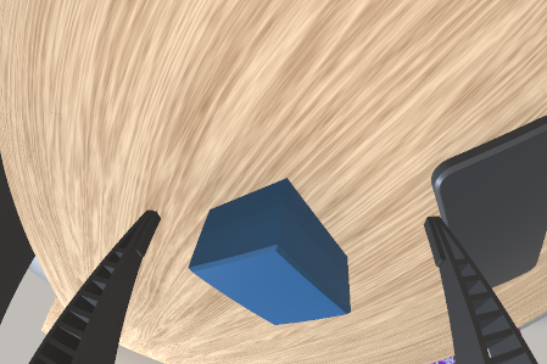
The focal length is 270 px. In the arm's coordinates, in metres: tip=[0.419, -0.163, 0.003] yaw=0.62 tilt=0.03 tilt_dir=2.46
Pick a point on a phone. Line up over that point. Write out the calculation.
Phone: pixel (502, 198)
Spot straight below the gripper: (291, 176)
Offset right in the image ≈ 0.098 m
Offset up in the image ≈ -0.005 m
Image right, in the arm's axes = (cos(yaw), sin(yaw)) = (cos(0.62), sin(0.62)) = (0.814, 0.581)
Image up, in the arm's axes = (-sin(yaw), cos(yaw)) = (-0.581, 0.814)
Move = offset right × image right + offset up × image up = 0.098 × (0.814, 0.581) + (-0.005) × (-0.581, 0.814) = (0.083, 0.053) m
Goal = tip + move = (0.419, -0.163) + (0.083, 0.053) = (0.502, -0.110) m
Distance to move = √(0.083² + 0.053²) = 0.098 m
Lined up before the move (within 0.02 m)? 0.098 ≥ 0.02, so no
